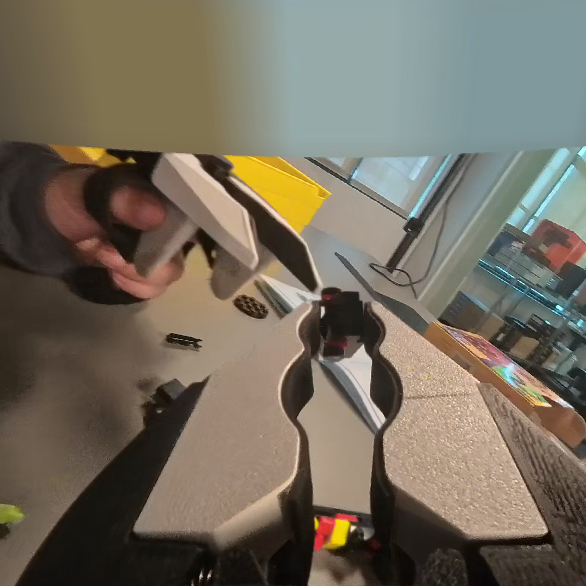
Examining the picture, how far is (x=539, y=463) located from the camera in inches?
2.62

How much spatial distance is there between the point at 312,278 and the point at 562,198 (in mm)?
4954

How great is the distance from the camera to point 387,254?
367.4cm

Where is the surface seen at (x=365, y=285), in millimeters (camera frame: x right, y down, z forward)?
(123, -11, 668)

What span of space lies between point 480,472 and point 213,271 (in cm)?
20.3

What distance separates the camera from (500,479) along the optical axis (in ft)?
0.21

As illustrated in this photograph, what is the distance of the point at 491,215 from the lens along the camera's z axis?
3433mm

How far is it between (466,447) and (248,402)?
47 mm

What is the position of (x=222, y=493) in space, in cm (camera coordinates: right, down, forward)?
(-1.2, 3.5, 6.9)

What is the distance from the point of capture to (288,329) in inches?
4.58

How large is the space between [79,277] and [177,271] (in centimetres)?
6.9

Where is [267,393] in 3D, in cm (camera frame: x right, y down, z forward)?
(-0.5, 2.3, 9.2)

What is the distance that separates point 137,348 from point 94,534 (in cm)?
19.2

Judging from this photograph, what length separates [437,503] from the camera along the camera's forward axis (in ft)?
0.20

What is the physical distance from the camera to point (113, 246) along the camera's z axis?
0.23 metres

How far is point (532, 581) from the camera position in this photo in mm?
49

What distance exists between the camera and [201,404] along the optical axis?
0.297 ft
